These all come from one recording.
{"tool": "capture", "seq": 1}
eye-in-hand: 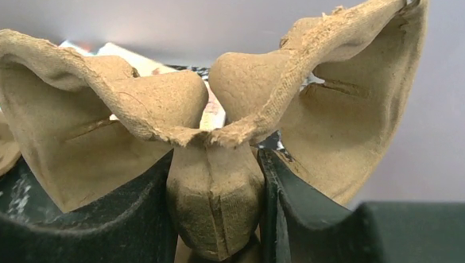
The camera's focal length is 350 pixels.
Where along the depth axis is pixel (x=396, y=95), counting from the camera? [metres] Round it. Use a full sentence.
The camera's distance to pixel (x=396, y=95) comes out to 0.14m.
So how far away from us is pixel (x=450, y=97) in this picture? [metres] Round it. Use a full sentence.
Relative to the camera, pixel (x=450, y=97) sits at a depth of 0.47m.
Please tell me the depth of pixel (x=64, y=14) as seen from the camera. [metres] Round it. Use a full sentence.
The distance from the camera to pixel (x=64, y=14) is 0.63m.
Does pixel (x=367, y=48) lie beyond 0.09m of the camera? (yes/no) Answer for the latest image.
Yes.
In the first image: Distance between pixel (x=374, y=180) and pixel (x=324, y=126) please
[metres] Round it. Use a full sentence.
The distance of pixel (x=374, y=180) from pixel (x=324, y=126) is about 0.51m.
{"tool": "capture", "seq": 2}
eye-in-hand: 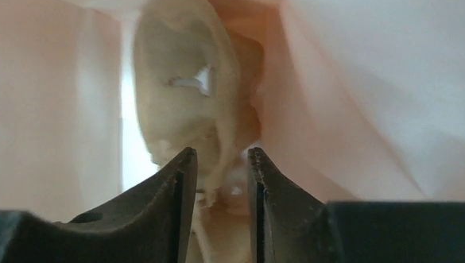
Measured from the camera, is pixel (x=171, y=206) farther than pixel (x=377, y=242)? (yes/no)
Yes.
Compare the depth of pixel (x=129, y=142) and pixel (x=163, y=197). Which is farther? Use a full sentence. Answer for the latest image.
As for pixel (x=129, y=142) and pixel (x=163, y=197), the farther away is pixel (x=129, y=142).
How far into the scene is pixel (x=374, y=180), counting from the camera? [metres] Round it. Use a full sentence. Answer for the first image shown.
Relative to the camera, pixel (x=374, y=180) sits at a depth of 0.62m.
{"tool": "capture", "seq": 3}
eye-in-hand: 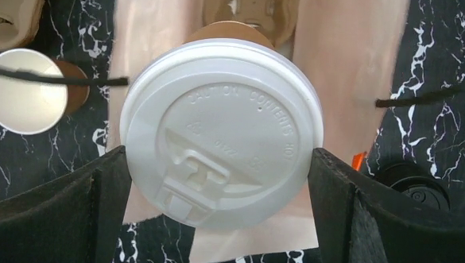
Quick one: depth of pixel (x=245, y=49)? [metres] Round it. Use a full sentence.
Pixel (x=245, y=49) sits 0.13m from the camera.
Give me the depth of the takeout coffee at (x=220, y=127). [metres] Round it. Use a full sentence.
The photo places the takeout coffee at (x=220, y=127) at a depth of 0.14m.
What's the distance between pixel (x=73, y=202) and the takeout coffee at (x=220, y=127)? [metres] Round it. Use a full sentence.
The actual distance between pixel (x=73, y=202) and the takeout coffee at (x=220, y=127) is close to 0.06m.
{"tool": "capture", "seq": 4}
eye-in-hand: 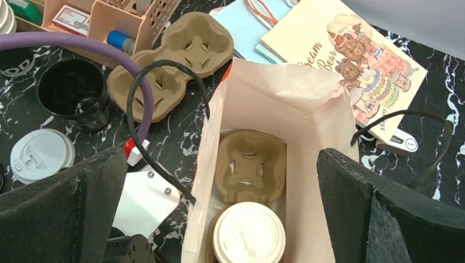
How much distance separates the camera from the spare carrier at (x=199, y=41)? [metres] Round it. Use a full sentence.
The depth of the spare carrier at (x=199, y=41) is 0.60m.
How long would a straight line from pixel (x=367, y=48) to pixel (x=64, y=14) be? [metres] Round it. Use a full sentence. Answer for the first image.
From pixel (x=367, y=48) to pixel (x=64, y=14) it is 0.64m.
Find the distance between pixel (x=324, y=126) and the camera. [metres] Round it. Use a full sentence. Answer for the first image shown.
Pixel (x=324, y=126) lies at roughly 0.16m from the camera.
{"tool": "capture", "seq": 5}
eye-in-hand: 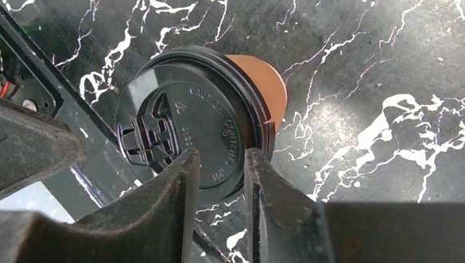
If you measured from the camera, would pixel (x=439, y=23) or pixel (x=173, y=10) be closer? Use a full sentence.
Between pixel (x=439, y=23) and pixel (x=173, y=10), the lens is nearest to pixel (x=439, y=23).
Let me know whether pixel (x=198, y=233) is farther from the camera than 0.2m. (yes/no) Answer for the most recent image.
Yes.
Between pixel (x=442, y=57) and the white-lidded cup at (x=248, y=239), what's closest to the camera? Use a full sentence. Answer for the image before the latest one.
Looking at pixel (x=442, y=57) and the white-lidded cup at (x=248, y=239), what sits nearer the lens is the white-lidded cup at (x=248, y=239).
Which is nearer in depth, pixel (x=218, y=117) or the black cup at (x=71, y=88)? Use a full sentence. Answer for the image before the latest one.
Of pixel (x=218, y=117) and the black cup at (x=71, y=88), the lower depth value goes to pixel (x=218, y=117).
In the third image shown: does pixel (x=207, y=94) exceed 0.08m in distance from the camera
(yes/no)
Yes.
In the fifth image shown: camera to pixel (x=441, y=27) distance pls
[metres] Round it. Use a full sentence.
The distance from the camera to pixel (x=441, y=27) is 0.20m.
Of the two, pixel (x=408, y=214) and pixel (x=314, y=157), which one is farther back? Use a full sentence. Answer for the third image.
Seen from the camera, of pixel (x=408, y=214) and pixel (x=314, y=157) the further one is pixel (x=314, y=157).
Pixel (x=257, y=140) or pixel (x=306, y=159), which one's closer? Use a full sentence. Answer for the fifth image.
Checking pixel (x=306, y=159) against pixel (x=257, y=140), the one with less depth is pixel (x=257, y=140).
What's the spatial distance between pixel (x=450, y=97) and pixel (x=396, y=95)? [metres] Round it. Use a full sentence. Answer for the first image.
Taking depth into account, pixel (x=450, y=97) and pixel (x=396, y=95) are 0.41m apart.
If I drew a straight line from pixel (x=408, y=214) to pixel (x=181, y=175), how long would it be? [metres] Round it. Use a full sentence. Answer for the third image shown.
The vector from pixel (x=408, y=214) to pixel (x=181, y=175) has a length of 0.09m.
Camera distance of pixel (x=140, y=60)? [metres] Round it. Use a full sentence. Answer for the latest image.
The depth at pixel (x=140, y=60) is 0.30m.
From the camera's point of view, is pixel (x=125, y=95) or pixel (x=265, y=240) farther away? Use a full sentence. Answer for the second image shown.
Of pixel (x=265, y=240) and pixel (x=125, y=95), the more distant from the viewpoint is pixel (x=125, y=95).
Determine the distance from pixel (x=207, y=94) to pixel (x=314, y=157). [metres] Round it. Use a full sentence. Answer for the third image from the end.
The real-world distance between pixel (x=207, y=94) and pixel (x=314, y=157) is approximately 0.05m.
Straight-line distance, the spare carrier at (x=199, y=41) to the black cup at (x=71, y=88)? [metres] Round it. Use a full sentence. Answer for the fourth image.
The segment joining the spare carrier at (x=199, y=41) and the black cup at (x=71, y=88) has a length of 0.22m.
